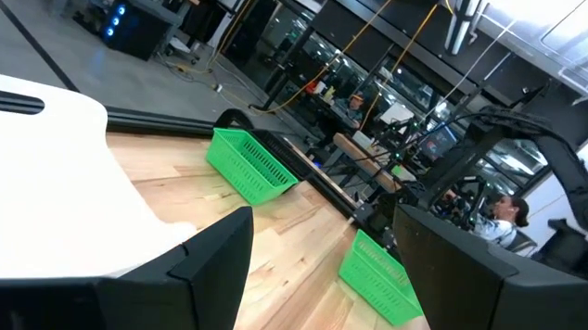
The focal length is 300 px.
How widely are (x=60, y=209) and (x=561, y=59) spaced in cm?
508.0

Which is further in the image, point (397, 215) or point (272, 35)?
point (272, 35)

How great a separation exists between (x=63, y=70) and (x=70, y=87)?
0.21 meters

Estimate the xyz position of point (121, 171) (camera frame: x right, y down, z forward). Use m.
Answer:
(-0.165, 0.007, 0.285)

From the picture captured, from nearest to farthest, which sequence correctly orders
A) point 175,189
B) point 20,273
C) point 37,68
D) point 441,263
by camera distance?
point 441,263 < point 20,273 < point 175,189 < point 37,68

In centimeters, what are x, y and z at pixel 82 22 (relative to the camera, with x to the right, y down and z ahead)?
(-200.4, -134.7, 283.2)

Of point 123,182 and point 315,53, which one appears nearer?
point 123,182

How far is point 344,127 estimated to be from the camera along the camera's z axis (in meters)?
3.92

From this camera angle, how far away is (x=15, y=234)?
0.23 metres

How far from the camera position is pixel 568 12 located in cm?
318.3

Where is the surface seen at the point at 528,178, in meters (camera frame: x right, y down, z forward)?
(3.063, 0.176, 3.865)

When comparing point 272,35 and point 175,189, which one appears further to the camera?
point 272,35

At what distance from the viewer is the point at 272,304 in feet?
1.17

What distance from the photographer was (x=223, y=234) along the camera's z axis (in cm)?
8.0

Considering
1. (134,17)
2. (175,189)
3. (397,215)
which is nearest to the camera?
(397,215)

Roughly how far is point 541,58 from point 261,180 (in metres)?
4.83

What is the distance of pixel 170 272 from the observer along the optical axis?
0.198ft

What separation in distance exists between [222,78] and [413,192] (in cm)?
411.6

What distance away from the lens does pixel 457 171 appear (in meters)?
0.70

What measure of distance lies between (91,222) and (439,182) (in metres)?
0.69

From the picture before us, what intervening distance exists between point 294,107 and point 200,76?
1.32m

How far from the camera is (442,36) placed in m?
4.08

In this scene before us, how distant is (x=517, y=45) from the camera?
3.89 m
